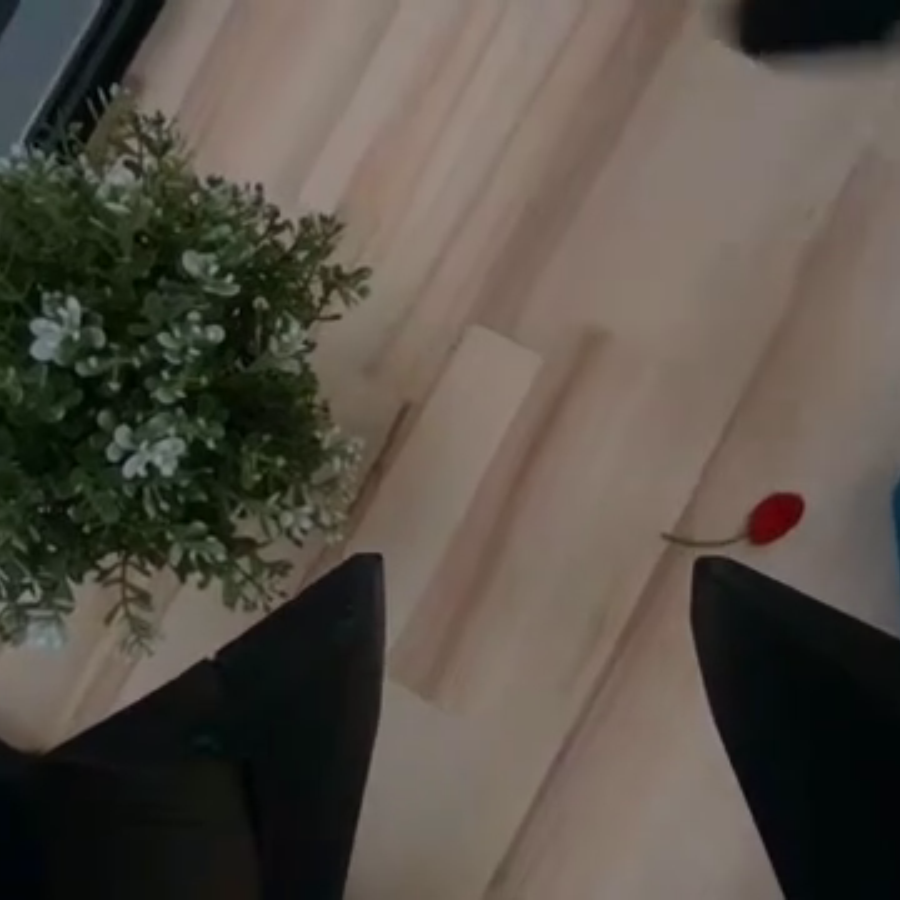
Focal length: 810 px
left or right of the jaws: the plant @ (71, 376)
left

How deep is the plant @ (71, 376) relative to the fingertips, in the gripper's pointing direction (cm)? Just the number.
12.8

